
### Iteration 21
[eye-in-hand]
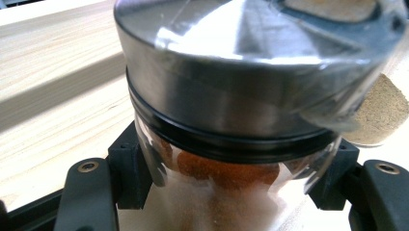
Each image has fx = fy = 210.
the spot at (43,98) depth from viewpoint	17 cm

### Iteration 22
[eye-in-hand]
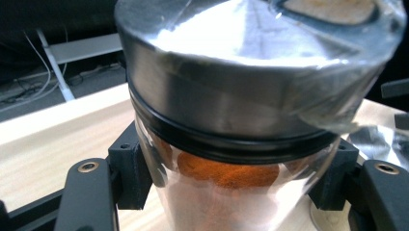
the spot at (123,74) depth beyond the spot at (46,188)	168 cm
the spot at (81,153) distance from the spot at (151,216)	13 cm
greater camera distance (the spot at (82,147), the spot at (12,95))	the spot at (12,95)

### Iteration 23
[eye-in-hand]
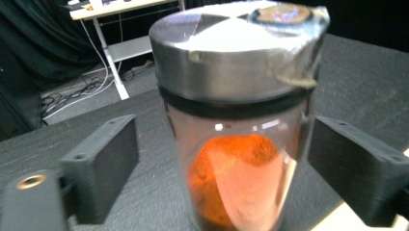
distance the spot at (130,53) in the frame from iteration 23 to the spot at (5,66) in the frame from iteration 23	81 cm
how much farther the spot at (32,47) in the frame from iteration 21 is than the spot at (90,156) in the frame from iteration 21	9 cm
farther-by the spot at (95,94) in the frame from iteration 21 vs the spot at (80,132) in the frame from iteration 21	3 cm
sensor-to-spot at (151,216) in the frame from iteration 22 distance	19 cm
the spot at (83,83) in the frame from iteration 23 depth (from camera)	192 cm
